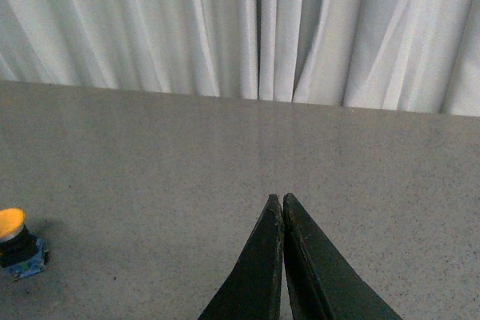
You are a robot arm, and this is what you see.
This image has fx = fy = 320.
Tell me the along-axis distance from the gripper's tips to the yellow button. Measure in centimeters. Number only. 14.8
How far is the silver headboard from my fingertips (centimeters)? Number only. Silver headboard not visible
